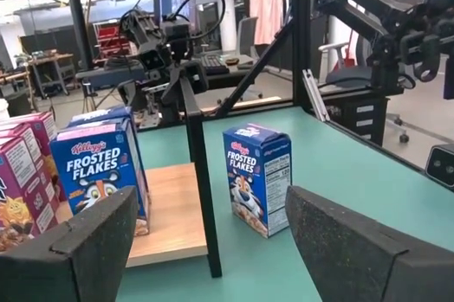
### Is the lone box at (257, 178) further left than the gripper is?
Options: No | Yes
No

### If the hand keeps moving straight where it points, how far until the fingertips are level with the lone box?
Options: 375 mm | 1422 mm | 193 mm | 731 mm
193 mm

